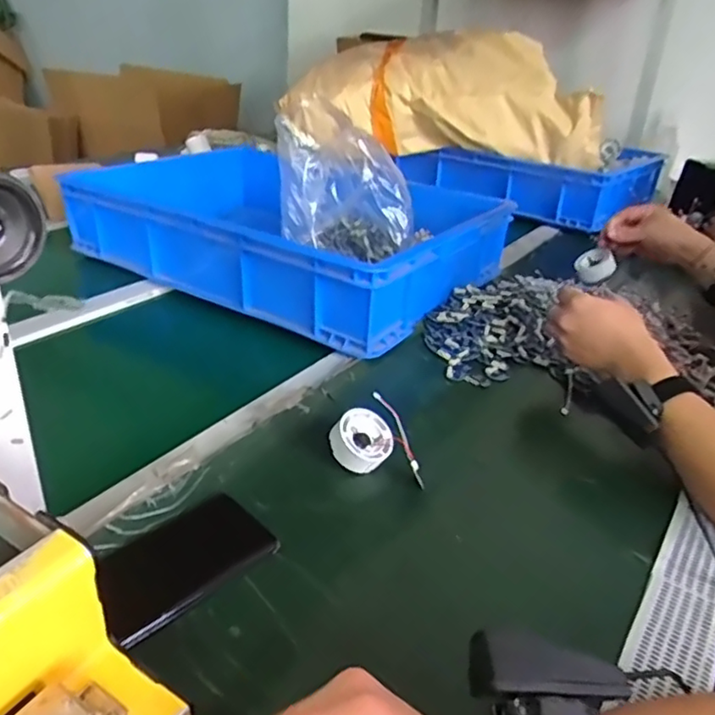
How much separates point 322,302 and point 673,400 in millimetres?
387

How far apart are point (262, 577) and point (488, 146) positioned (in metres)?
1.127

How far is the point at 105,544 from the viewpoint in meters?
0.456

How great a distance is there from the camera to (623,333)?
619 mm

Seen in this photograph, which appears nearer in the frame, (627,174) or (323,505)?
(323,505)

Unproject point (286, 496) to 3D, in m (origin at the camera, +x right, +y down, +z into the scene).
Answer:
(-0.061, 0.119, 0.526)

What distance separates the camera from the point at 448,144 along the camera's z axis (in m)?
1.343

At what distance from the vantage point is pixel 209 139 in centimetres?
165.1

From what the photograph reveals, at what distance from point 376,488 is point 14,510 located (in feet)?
1.039

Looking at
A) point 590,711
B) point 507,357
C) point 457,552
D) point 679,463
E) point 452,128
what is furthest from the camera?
point 452,128

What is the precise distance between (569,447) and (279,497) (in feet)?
1.148

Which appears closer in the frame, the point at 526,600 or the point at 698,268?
the point at 526,600

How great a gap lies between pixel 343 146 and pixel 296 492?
1.606 ft

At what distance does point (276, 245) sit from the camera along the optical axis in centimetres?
73.3

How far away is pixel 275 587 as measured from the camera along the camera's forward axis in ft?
1.442

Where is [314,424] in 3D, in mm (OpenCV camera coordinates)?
(-43, 66, 612)

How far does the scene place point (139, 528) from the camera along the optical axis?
0.475 meters

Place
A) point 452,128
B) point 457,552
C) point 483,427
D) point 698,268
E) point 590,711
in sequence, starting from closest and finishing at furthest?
1. point 590,711
2. point 457,552
3. point 483,427
4. point 698,268
5. point 452,128

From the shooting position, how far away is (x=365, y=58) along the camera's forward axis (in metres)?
1.332

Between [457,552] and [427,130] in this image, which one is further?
[427,130]

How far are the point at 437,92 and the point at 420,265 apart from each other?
0.691m

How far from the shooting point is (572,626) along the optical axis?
56.3 cm

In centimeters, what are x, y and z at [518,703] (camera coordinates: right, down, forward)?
(7.3, 15.8, 27.9)
